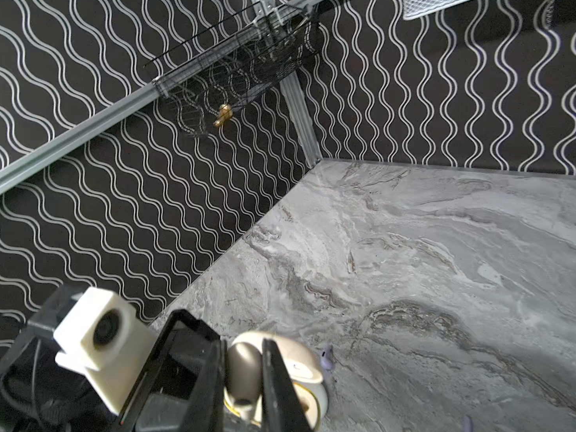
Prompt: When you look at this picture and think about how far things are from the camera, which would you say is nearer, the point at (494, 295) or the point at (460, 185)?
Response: the point at (494, 295)

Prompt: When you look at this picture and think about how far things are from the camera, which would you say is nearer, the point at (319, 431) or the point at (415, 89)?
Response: the point at (319, 431)

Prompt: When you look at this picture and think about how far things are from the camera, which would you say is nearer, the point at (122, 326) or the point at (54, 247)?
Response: the point at (122, 326)

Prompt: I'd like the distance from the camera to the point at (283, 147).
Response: 82.0 cm

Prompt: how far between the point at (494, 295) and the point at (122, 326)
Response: 44.8 cm

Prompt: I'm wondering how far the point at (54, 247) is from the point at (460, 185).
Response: 80.3 cm

